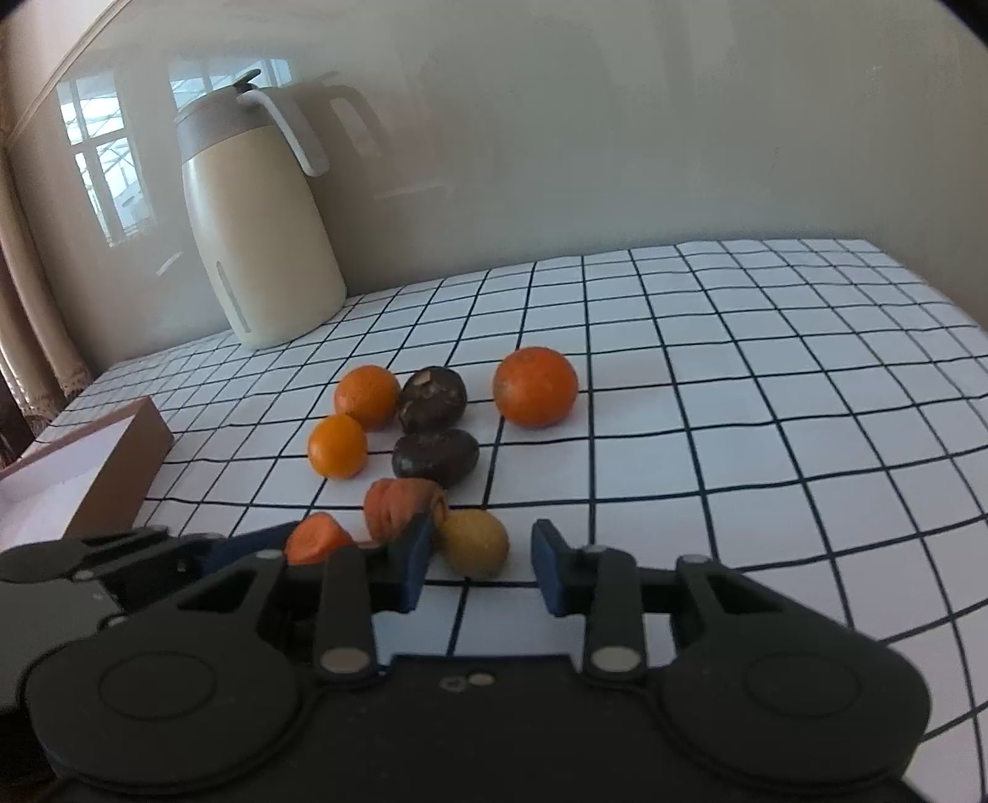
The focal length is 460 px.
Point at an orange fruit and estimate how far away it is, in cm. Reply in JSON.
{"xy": [536, 386], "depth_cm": 21.6}
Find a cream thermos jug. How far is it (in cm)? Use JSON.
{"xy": [245, 140], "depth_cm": 32.7}
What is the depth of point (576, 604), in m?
0.091
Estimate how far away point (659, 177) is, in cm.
37.6
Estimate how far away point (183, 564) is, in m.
0.140
